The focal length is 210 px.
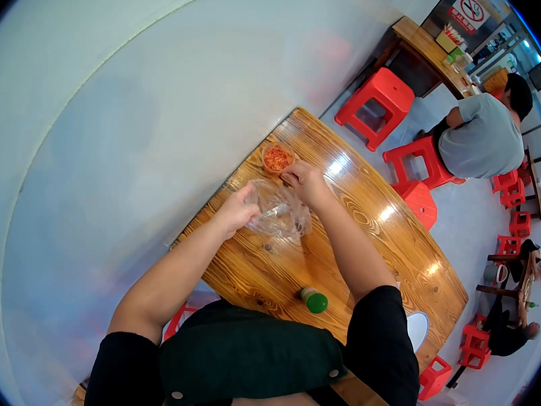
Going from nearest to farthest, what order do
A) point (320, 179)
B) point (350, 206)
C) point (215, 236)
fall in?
point (215, 236) → point (320, 179) → point (350, 206)

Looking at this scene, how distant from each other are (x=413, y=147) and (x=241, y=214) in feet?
4.633

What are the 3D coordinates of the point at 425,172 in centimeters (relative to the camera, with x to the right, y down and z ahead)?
(129.1, -25.6, 136.4)

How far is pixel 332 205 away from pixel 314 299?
0.226m

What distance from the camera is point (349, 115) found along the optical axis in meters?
1.310

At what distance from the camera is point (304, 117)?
0.592 meters

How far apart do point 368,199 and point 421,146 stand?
93.5cm

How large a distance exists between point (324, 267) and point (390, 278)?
0.240 m

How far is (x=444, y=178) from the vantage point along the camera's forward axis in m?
0.955

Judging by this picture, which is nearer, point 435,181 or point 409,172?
point 435,181

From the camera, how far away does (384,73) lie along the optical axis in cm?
100.8

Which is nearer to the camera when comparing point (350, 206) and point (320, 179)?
point (320, 179)

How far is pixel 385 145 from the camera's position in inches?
55.89

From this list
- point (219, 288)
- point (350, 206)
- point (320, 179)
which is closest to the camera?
point (320, 179)

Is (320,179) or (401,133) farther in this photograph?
(401,133)

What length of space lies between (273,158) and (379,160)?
124.6 centimetres

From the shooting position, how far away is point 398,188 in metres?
1.243

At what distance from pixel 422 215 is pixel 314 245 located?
2.844ft

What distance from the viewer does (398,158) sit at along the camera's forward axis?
1.296m

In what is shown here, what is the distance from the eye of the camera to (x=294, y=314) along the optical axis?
511 mm

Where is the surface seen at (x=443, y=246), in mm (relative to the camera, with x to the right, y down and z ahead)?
(1752, 425, 1519)

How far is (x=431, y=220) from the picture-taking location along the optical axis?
970 mm

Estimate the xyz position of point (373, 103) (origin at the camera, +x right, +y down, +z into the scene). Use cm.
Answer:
(86.9, -83.2, 145.4)
